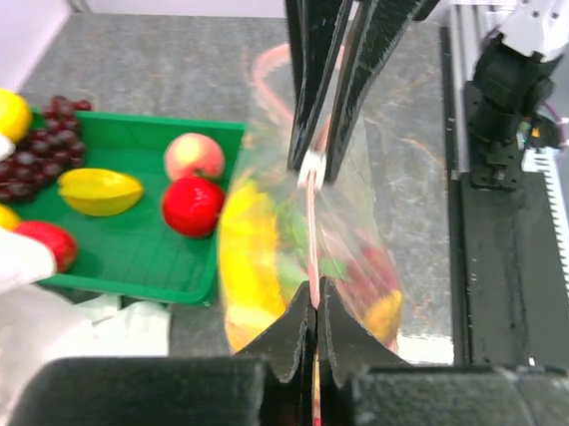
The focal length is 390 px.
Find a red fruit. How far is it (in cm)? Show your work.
Pixel: (193, 200)
Edge pixels: (182, 233), (200, 177)
Apparent size = √((200 - 182)² + (233 - 177)²) = 59 px
Real size ≈ 6.9 cm
Distance from the camera = focal length · real size / apparent size = 390 · 6.9 / 59 = 45.6 cm
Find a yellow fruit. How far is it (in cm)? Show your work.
Pixel: (13, 110)
Edge pixels: (14, 93), (14, 142)
Apparent size = 142 - 93 = 49 px
Real size ≈ 6.4 cm
Distance from the camera = focal length · real size / apparent size = 390 · 6.4 / 49 = 50.9 cm
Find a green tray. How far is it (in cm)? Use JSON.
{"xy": [133, 256], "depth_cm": 49.3}
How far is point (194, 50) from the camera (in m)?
0.682
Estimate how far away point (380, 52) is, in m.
0.126
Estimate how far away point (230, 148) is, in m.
0.533
